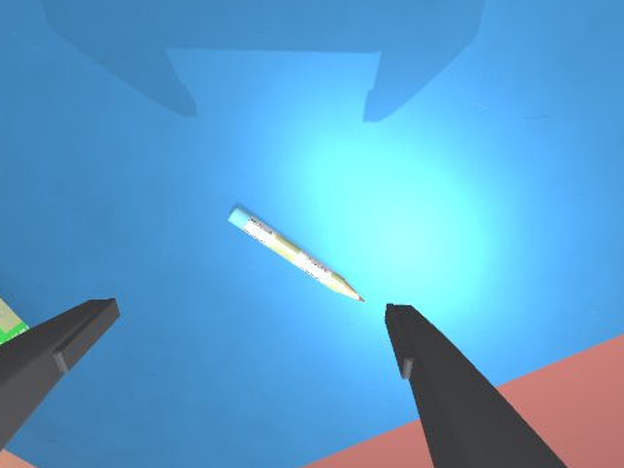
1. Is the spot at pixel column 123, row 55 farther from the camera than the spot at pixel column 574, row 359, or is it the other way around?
the spot at pixel column 574, row 359
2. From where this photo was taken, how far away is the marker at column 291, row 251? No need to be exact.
26cm
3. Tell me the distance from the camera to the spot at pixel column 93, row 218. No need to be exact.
27cm
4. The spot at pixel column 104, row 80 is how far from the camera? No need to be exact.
23cm
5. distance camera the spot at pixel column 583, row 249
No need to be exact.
25cm
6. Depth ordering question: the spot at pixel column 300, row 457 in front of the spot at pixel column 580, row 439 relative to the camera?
yes
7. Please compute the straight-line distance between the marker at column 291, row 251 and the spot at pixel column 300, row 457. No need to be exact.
29cm
